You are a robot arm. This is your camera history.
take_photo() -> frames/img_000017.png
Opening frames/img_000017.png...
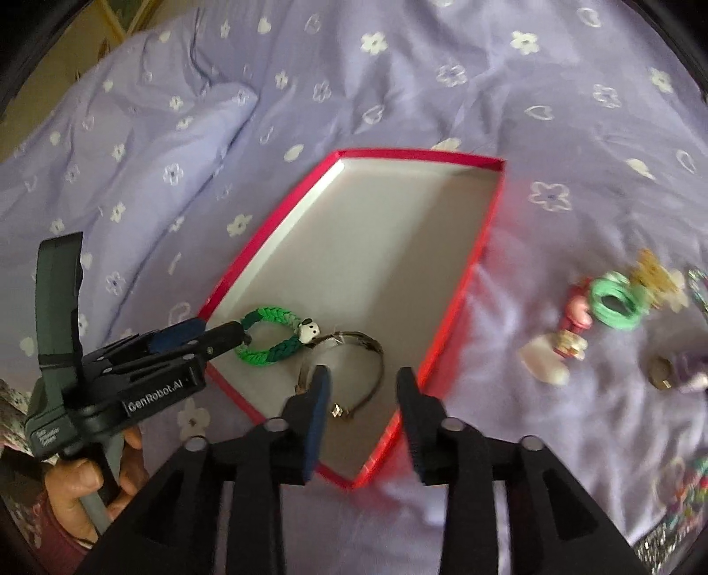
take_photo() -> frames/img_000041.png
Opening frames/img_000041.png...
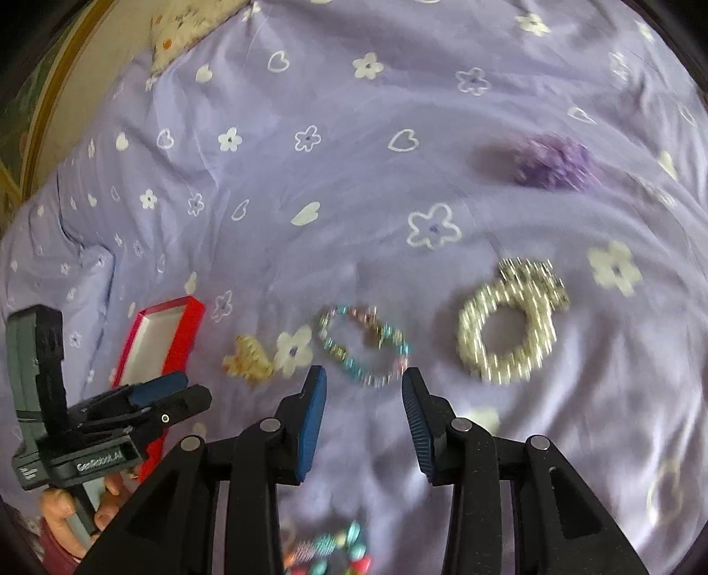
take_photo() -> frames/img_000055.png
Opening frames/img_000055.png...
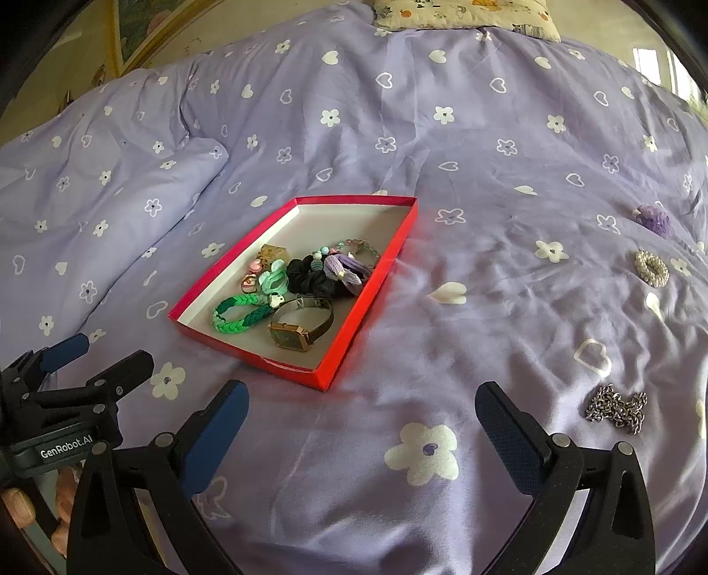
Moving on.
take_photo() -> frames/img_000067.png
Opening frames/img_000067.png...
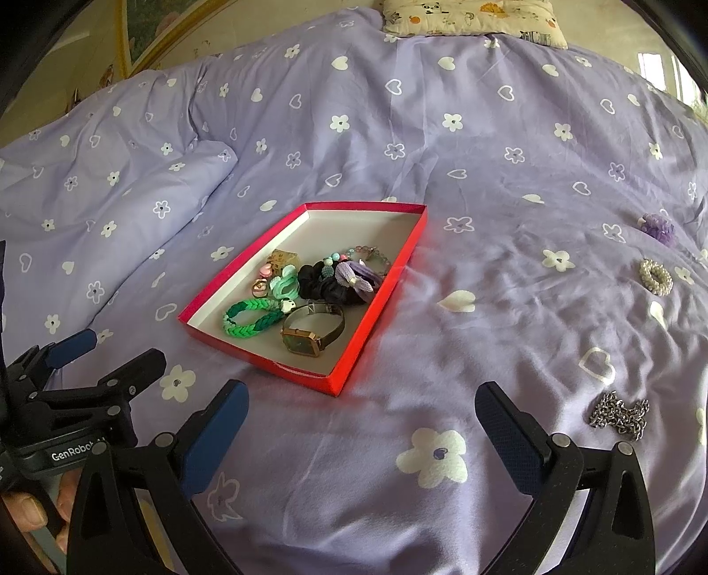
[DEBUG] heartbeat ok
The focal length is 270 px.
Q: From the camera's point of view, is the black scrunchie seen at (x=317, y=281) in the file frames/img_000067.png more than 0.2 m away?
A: yes
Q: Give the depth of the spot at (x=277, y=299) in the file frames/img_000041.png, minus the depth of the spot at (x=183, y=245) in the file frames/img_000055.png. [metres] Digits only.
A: -0.206
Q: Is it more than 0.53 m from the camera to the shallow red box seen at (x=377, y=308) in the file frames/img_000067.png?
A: no
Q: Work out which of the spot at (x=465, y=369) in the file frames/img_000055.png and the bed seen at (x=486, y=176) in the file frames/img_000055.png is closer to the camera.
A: spot at (x=465, y=369) in the file frames/img_000055.png
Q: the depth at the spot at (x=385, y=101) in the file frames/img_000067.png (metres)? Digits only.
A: 0.446
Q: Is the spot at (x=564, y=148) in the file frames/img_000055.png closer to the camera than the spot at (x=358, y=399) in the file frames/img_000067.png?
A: no
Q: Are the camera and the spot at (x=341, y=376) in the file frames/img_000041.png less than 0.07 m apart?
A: no
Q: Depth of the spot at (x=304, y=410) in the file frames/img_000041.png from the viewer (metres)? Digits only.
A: 0.087
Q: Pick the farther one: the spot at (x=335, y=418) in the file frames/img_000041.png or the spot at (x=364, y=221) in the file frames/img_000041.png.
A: spot at (x=364, y=221) in the file frames/img_000041.png
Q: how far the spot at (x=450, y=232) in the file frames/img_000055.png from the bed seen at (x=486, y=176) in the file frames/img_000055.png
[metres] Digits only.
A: 0.172
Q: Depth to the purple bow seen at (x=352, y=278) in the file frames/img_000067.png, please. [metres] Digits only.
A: 0.253
